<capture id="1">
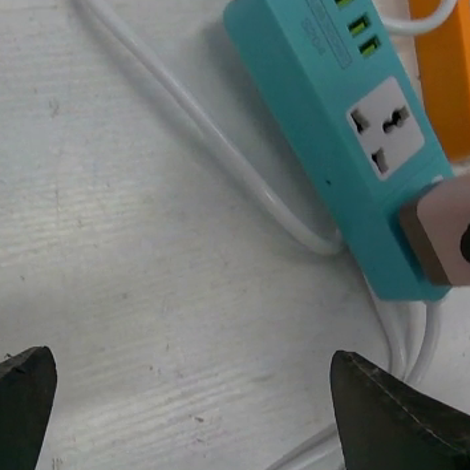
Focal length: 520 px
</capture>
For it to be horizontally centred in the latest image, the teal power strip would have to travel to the left.
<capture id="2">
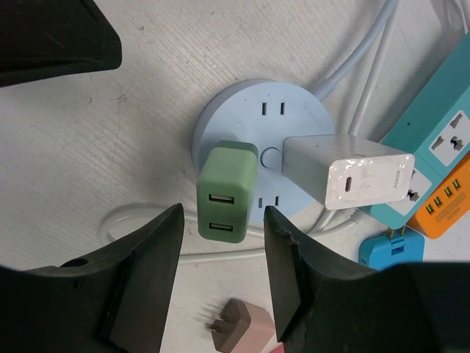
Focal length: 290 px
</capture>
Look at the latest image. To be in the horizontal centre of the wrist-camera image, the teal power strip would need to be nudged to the left.
